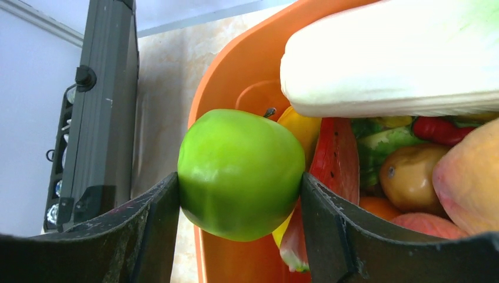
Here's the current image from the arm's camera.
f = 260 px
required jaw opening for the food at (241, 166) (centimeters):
6
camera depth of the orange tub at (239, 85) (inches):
9
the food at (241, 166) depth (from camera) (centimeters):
12
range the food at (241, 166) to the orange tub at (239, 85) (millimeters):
122
